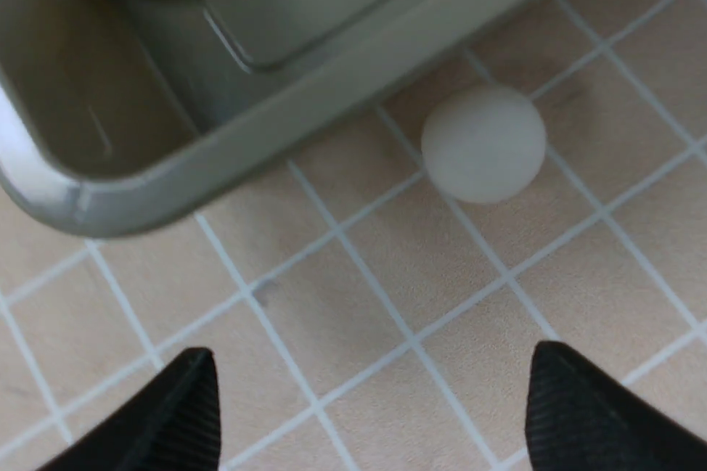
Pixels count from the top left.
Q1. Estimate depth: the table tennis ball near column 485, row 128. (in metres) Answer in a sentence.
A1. From the viewpoint of this photo, the table tennis ball near column 485, row 128 is 0.199 metres away.

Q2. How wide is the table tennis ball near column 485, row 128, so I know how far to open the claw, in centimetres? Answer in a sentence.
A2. A gripper closing on the table tennis ball near column 485, row 128 needs an opening of about 3.8 centimetres.

